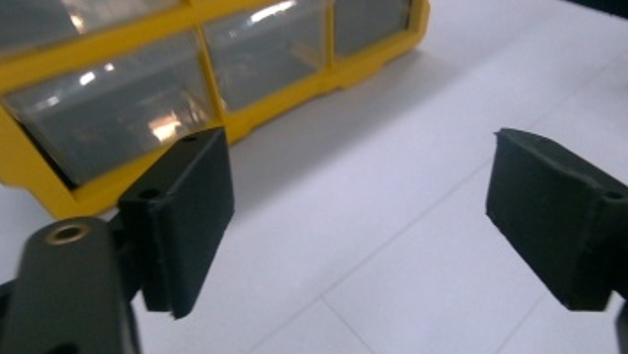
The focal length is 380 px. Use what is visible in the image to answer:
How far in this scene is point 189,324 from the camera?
0.750 ft

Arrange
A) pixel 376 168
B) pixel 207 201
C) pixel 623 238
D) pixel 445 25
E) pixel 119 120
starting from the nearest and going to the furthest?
pixel 623 238 → pixel 207 201 → pixel 119 120 → pixel 376 168 → pixel 445 25

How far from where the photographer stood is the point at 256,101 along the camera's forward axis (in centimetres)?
33.8

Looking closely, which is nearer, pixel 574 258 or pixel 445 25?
pixel 574 258

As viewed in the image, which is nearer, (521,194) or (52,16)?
(521,194)

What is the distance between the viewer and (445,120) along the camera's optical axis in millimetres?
352

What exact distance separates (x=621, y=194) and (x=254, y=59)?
0.282 meters

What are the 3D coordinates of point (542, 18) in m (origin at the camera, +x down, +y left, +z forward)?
(-0.211, -0.304, 0.495)

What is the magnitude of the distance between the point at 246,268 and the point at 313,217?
60mm

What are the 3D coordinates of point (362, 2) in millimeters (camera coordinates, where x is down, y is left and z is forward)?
(-163, -46, 359)

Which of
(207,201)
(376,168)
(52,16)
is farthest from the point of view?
(376,168)

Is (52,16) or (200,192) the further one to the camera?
(52,16)

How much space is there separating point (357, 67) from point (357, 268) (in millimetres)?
218

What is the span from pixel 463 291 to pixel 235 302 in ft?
0.468

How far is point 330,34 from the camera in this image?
13.77 inches

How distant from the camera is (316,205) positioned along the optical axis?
0.287 m

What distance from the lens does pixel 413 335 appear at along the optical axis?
0.218 metres

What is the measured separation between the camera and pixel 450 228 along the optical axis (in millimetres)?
269

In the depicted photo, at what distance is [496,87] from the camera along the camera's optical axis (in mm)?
388

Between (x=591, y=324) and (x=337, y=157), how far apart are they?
20.8 centimetres

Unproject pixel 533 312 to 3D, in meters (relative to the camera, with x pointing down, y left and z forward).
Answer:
(0.083, -0.134, 0.223)

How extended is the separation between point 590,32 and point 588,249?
52.8 centimetres

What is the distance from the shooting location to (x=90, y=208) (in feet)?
0.906
